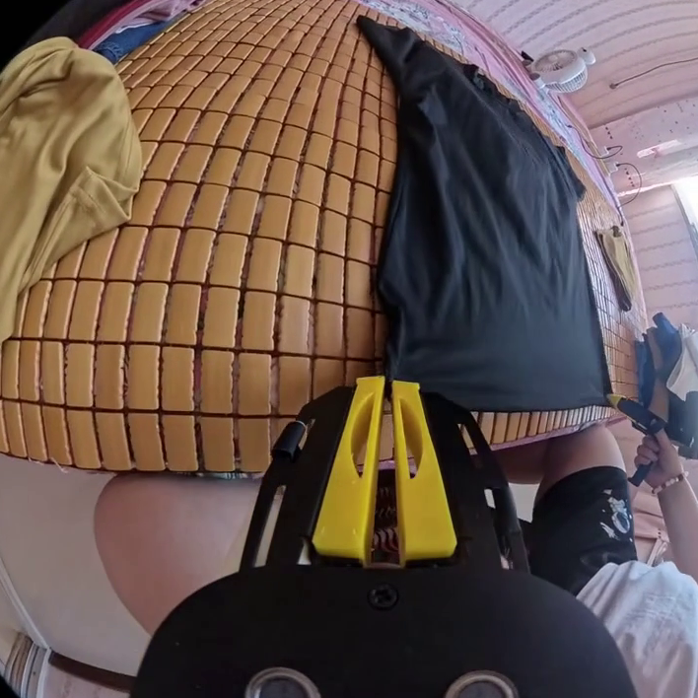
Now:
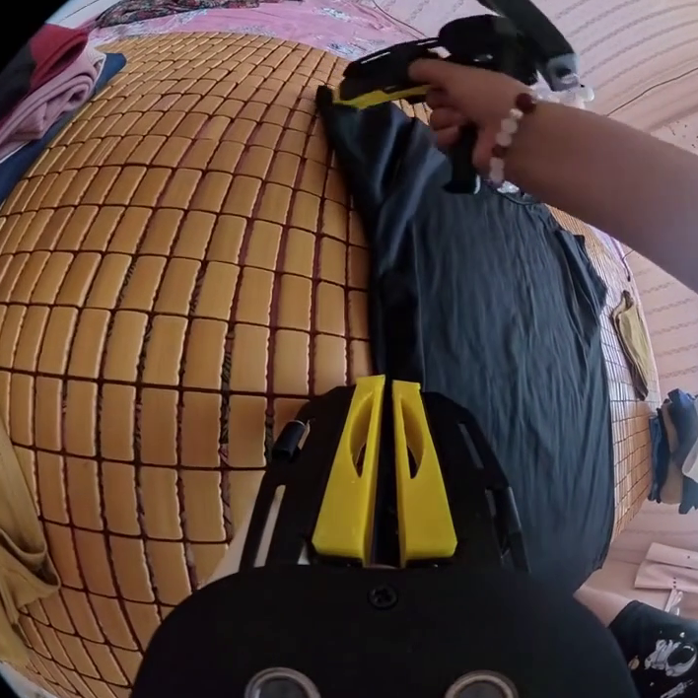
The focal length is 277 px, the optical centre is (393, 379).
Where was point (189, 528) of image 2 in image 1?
[268, 185]
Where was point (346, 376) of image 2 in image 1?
[379, 149]
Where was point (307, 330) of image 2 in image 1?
[357, 125]
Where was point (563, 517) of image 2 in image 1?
[546, 333]
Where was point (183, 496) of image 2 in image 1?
[271, 169]
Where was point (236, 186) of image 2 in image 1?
[314, 62]
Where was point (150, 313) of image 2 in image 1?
[266, 97]
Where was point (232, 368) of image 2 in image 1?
[314, 126]
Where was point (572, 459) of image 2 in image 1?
[551, 292]
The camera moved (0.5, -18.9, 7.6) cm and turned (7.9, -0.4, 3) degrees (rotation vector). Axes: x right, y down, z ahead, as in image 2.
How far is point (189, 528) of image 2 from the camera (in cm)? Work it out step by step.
Same point in image 1: (268, 185)
Lens distortion: too large to triangulate
Depth by eye ≈ 10.6 cm
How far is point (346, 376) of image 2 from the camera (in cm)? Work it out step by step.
Same point in image 1: (379, 149)
Lens distortion: too large to triangulate
Depth by eye ≈ 16.9 cm
